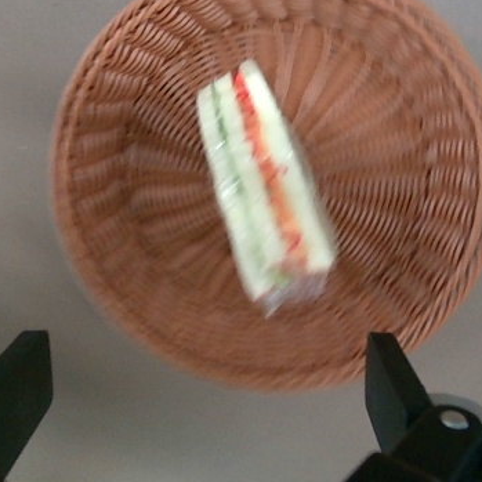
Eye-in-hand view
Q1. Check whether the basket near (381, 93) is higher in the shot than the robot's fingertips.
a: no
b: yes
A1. b

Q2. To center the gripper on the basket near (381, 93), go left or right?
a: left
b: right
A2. b

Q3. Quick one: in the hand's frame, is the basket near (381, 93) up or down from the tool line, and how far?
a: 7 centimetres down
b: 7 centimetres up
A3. b

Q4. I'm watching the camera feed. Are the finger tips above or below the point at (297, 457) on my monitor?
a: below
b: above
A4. b

